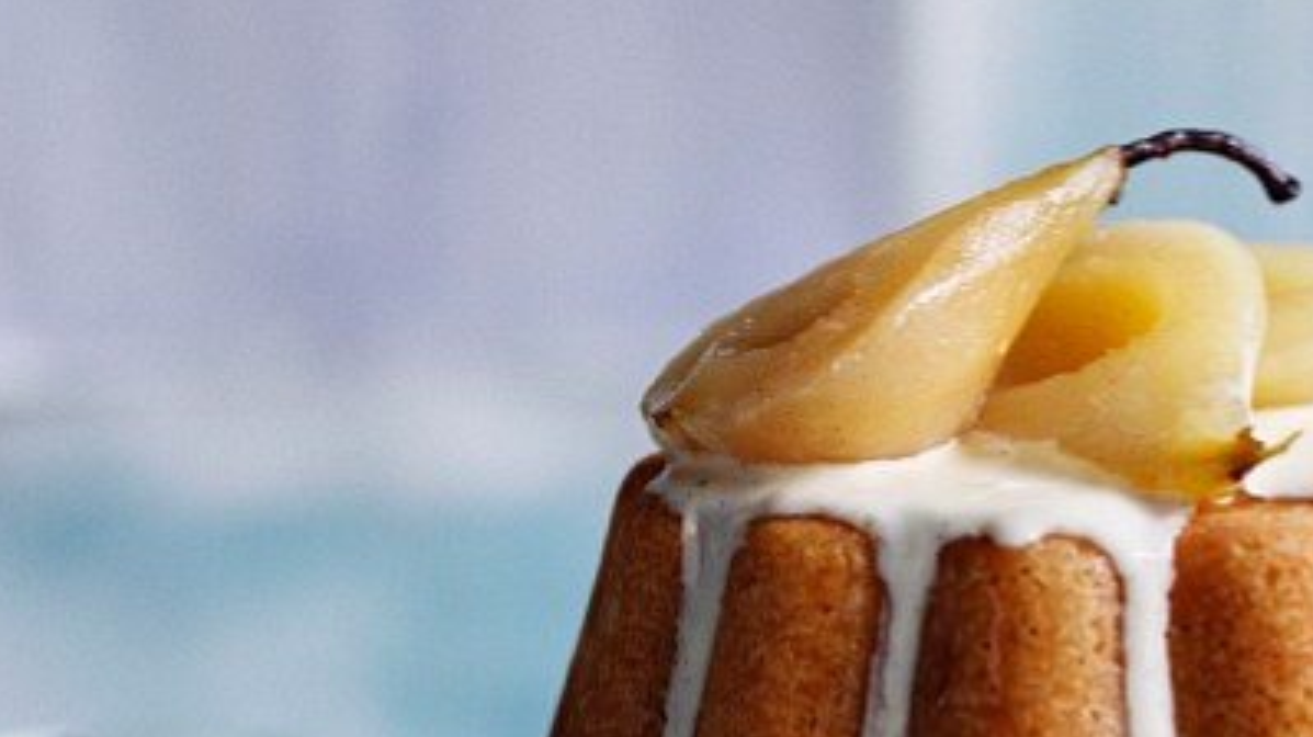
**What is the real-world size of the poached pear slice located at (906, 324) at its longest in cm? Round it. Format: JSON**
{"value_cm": 10}

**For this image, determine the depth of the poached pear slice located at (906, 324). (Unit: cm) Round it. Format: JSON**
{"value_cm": 89}

